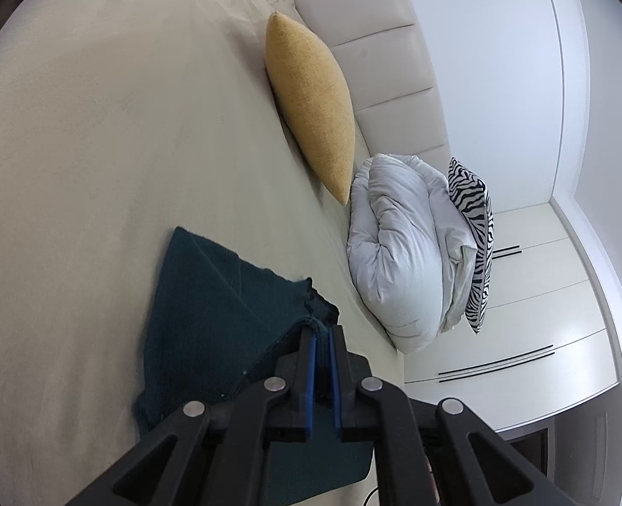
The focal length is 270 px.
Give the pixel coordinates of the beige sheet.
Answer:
[82,159]

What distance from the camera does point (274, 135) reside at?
42.5 cm

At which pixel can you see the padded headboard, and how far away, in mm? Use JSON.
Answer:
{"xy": [384, 64], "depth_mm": 1296}

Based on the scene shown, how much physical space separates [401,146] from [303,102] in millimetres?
1482

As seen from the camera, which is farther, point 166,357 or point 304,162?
point 304,162

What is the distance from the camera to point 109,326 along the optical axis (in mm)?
129

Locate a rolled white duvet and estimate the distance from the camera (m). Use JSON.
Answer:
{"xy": [397, 250], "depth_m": 0.650}

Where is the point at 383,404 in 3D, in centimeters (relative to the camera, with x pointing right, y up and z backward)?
(2.1, -4.4, -6.6)

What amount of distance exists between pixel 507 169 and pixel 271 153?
2.42 metres

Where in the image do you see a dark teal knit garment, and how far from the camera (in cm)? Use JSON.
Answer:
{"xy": [216, 293], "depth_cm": 23.2}

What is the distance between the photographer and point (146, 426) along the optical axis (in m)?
0.12

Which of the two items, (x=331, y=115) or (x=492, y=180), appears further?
(x=492, y=180)

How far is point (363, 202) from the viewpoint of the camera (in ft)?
2.88

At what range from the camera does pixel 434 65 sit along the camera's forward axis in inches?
52.37

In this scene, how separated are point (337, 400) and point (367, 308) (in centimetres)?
69.9

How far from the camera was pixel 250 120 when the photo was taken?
0.36 metres

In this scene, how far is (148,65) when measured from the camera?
0.18m

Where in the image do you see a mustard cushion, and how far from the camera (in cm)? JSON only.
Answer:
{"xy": [310, 107], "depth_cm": 44.3}

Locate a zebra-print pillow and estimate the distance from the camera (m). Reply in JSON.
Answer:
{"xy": [475, 241], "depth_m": 0.670}

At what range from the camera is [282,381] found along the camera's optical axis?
0.08 metres

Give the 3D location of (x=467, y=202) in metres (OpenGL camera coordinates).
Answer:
(0.449, 0.148, -0.657)

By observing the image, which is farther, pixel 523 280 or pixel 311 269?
pixel 523 280

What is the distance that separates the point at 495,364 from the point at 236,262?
2.18 meters
